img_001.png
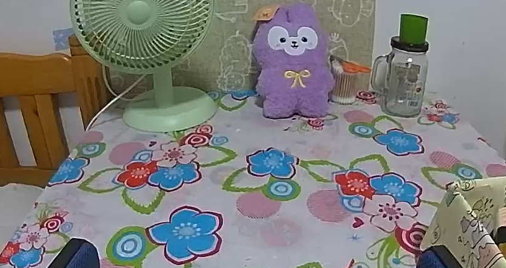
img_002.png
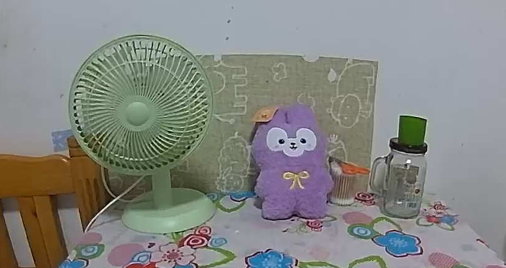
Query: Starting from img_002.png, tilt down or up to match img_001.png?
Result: Down.
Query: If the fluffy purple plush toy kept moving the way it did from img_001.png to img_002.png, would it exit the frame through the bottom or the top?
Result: The bottom.
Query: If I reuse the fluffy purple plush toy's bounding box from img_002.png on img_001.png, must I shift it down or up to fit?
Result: Up.
